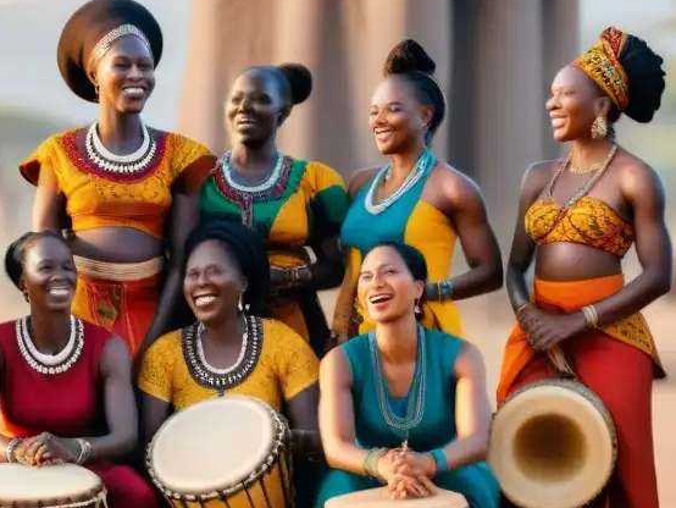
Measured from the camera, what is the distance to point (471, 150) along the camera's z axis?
17.3 m

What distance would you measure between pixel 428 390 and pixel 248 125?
1186 millimetres

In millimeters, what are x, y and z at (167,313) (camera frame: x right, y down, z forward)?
(-565, 196, 6802)

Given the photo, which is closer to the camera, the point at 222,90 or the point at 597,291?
the point at 597,291

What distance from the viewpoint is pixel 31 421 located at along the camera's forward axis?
649cm

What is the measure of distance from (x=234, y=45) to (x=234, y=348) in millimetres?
10829

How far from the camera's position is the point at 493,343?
17866 millimetres

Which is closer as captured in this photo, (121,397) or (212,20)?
(121,397)

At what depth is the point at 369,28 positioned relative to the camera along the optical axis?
16.5 metres

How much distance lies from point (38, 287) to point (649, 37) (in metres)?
69.6

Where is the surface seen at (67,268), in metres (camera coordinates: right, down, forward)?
(-0.85, 0.04, 6.48)

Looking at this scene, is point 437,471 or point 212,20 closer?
point 437,471

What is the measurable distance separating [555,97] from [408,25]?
9.57 m

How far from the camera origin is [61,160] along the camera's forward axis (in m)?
6.89

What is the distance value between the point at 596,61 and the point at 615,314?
0.84 meters

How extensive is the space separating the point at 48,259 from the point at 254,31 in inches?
431

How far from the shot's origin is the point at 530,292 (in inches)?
275

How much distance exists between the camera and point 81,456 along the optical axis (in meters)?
6.30

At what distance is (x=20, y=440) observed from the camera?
20.5 feet

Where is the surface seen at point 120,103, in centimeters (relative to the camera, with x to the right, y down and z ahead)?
(-72, -50, 676)

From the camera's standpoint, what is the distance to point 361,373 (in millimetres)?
6385
